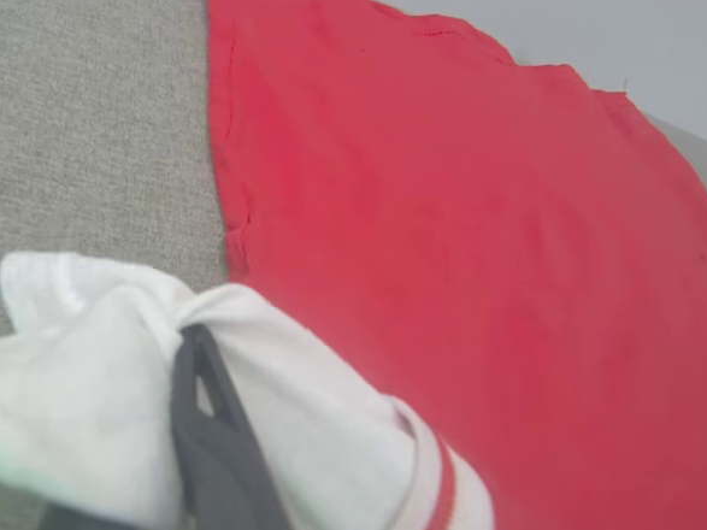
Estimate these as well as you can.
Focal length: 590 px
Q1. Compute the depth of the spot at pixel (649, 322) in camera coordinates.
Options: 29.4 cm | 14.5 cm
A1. 29.4 cm

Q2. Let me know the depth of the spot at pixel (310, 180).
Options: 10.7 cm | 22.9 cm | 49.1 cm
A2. 22.9 cm

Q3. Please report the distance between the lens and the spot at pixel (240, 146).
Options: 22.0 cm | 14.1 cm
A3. 22.0 cm

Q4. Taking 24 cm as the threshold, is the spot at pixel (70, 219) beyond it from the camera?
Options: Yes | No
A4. No

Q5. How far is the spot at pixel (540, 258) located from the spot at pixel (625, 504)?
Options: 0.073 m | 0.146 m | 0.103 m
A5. 0.103 m

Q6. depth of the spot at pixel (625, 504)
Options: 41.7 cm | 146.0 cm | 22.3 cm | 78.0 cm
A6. 22.3 cm

